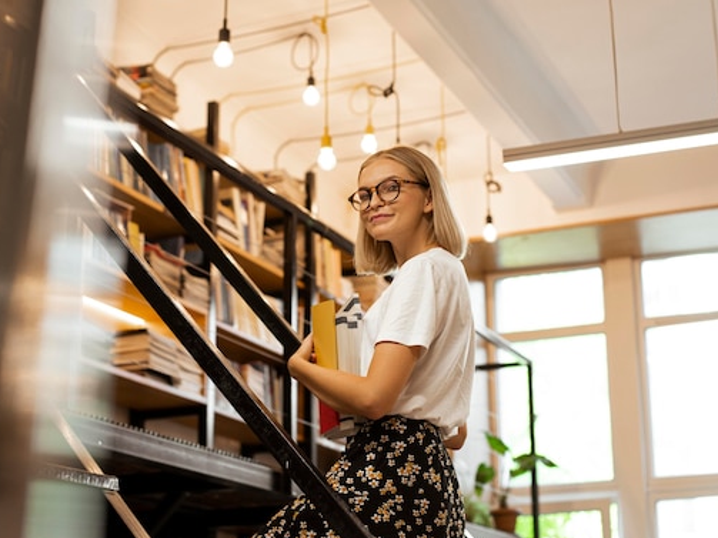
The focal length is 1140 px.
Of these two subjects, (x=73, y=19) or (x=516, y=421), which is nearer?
(x=73, y=19)

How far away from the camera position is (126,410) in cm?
510

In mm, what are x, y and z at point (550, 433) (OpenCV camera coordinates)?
(1438, 1235, 8602)

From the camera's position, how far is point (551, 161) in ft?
16.4

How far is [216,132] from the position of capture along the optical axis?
5.52 m

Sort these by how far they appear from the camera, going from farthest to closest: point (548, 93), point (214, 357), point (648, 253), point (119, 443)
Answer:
point (648, 253) → point (548, 93) → point (119, 443) → point (214, 357)

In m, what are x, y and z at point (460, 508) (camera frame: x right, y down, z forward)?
(0.15, 0.35, 1.67)

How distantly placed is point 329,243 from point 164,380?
1982mm

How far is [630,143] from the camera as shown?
4808 mm

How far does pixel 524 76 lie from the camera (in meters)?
6.43

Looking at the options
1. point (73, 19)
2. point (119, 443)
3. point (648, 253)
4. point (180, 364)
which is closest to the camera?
point (73, 19)

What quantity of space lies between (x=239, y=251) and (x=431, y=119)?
2531 millimetres

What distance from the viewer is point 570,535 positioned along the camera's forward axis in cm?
832

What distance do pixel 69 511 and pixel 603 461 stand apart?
8.37m

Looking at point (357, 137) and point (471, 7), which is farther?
point (357, 137)

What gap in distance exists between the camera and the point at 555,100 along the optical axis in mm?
6916

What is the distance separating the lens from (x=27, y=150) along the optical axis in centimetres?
26

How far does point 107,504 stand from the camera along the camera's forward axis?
60.1 inches

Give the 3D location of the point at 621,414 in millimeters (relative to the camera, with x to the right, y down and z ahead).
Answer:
(1903, 1055, 8294)

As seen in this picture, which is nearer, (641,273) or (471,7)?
(471,7)

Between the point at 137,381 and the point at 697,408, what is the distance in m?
5.16

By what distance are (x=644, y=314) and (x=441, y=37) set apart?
3.76 meters

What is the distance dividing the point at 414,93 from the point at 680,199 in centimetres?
199
